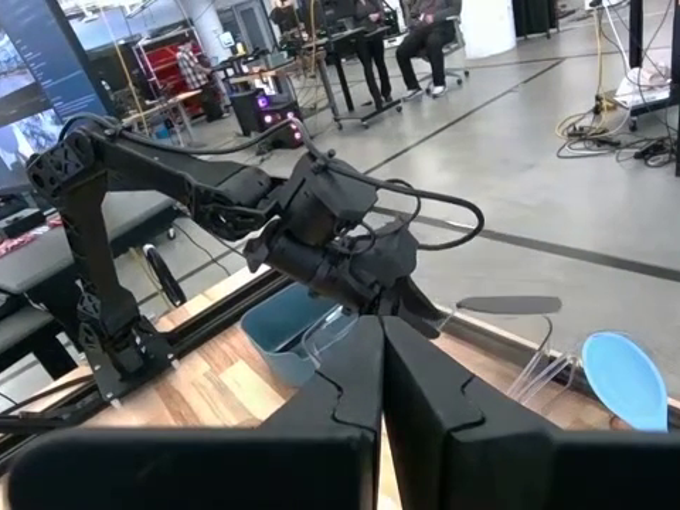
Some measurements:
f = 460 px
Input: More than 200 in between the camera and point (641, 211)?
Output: No.
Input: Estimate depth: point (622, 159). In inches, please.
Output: Roughly 108.9 in.
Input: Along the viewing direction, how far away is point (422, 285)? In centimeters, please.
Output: Roughly 228.5 cm.
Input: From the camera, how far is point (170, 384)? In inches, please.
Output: Roughly 29.2 in.
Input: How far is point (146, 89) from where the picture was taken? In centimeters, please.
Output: Roughly 559.3 cm.
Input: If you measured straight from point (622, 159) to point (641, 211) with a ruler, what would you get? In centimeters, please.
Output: Roughly 66.5 cm.
